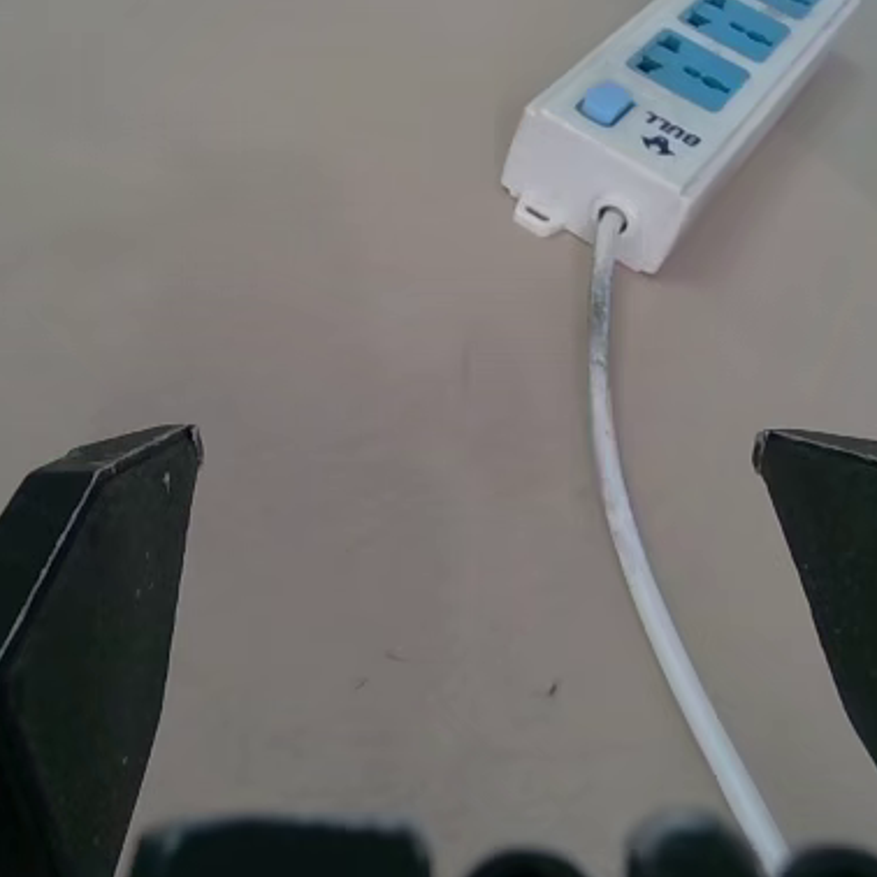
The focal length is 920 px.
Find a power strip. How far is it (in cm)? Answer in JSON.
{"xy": [639, 133], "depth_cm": 27.3}
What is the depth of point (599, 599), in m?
0.226
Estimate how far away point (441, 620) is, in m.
0.215
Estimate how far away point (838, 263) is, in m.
0.326
